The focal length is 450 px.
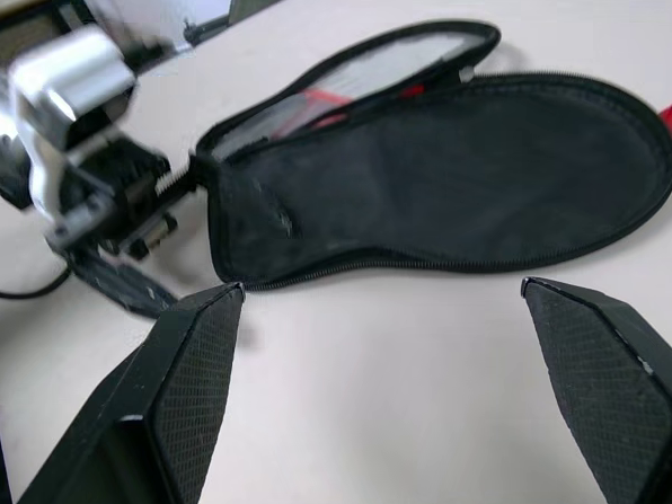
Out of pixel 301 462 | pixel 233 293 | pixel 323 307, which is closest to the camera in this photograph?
pixel 233 293

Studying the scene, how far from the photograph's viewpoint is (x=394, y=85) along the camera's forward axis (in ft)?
1.091

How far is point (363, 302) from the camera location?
231 mm

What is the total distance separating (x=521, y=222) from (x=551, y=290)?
0.157 metres

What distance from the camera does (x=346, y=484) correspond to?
0.557 feet

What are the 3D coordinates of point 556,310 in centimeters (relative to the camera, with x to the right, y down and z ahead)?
(4.5, 1.2, 9.1)

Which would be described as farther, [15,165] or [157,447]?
[15,165]

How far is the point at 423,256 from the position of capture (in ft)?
0.774

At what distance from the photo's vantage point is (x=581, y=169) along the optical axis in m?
0.255

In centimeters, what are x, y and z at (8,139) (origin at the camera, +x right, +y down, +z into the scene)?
(-18.3, -6.3, 24.5)

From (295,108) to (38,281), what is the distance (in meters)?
0.251

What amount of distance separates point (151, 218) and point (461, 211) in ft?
0.600

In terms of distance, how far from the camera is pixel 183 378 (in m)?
0.068

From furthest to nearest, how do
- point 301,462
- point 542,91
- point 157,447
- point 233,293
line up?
point 542,91
point 301,462
point 233,293
point 157,447

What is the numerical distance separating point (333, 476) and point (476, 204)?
0.164 m

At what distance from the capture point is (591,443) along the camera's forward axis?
7.6cm

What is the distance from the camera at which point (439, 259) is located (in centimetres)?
23.2

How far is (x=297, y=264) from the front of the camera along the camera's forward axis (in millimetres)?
252

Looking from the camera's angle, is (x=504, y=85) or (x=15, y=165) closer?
(x=15, y=165)

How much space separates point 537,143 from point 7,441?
1.132ft

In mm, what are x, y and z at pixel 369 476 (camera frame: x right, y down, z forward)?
(13, 87, 169)

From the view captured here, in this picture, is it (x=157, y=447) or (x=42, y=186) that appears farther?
(x=42, y=186)

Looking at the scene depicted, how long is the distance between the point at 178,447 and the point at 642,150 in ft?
0.937
